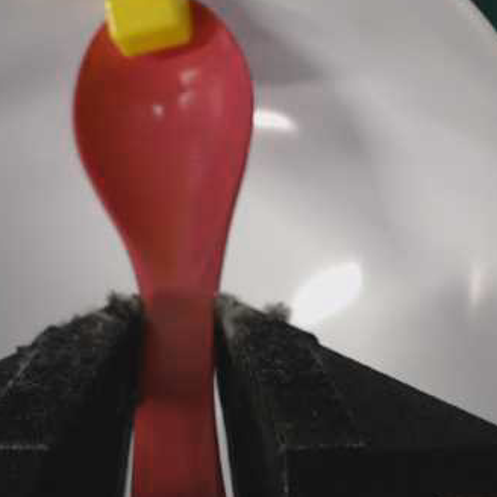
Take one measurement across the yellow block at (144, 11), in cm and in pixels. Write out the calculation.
Real span ≈ 1.5 cm
Opposite edges: (107, 21), (187, 1)
Span in pixels = sqrt((187 - 107)^2 + (21 - 1)^2) = 82 px
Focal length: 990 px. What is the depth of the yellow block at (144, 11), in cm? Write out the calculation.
Distance = focal length * real span / span in pixels = 990 * 1.5 / 82 = 18.1 cm
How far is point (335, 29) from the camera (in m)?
0.20
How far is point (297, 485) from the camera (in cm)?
8.1
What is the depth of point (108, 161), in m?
0.18
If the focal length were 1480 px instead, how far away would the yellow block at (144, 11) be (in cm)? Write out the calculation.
Distance = focal length * real span / span in pixels = 1480 * 1.5 / 82 = 27.1 cm
